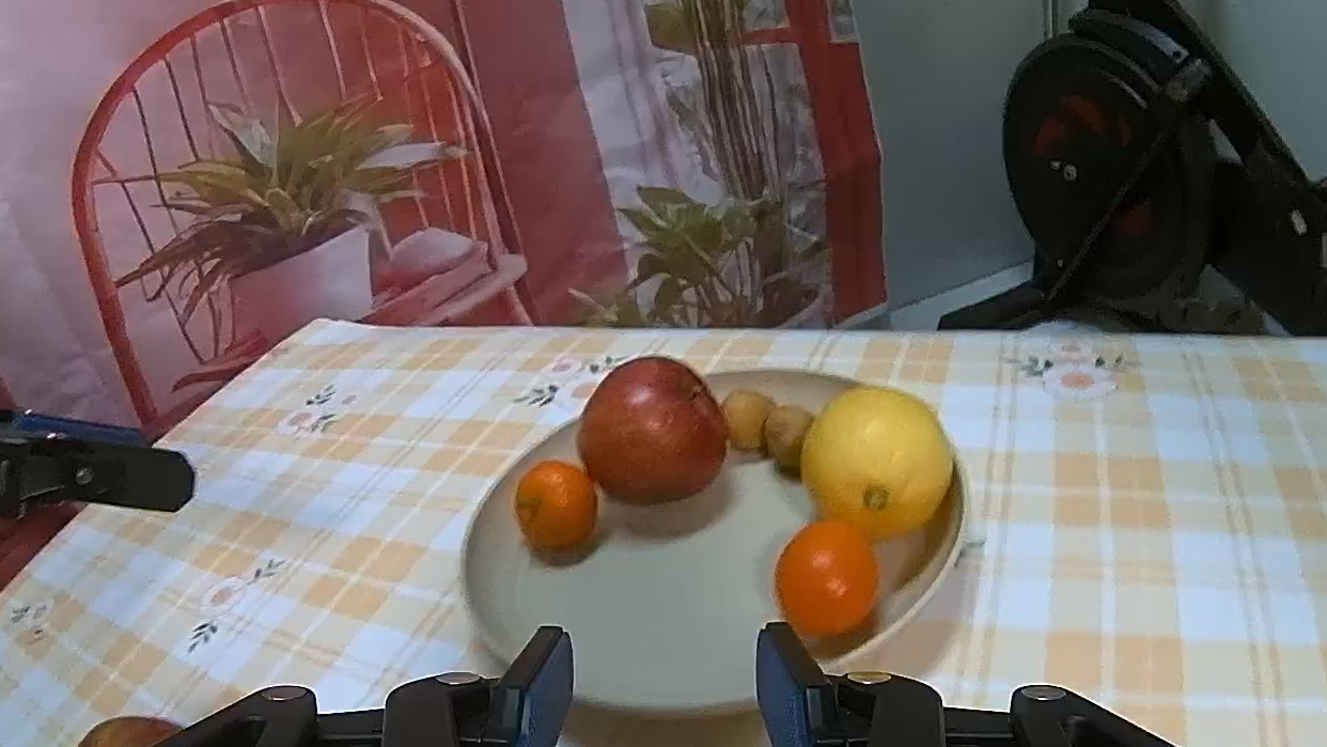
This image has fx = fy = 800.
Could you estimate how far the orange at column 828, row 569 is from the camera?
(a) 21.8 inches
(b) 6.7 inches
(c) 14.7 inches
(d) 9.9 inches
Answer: (d)
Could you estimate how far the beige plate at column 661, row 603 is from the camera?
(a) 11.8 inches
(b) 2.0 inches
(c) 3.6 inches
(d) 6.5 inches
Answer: (a)
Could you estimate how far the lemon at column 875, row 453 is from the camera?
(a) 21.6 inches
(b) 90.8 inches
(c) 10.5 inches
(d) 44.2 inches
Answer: (c)
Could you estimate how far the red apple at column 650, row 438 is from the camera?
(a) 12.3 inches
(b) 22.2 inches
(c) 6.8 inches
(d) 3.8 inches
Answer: (a)
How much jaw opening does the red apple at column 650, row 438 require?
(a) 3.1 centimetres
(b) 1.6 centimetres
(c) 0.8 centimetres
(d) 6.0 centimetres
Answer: (d)
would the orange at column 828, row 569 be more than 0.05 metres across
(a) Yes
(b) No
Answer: (b)
